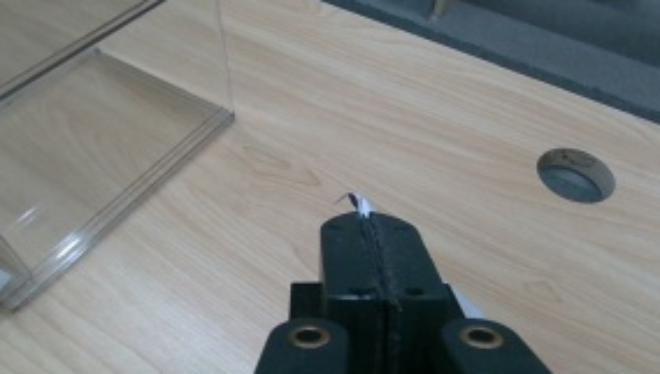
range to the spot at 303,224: 30.3 cm.
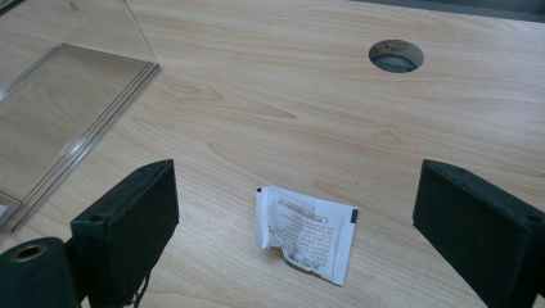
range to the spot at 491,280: 6.6 cm.
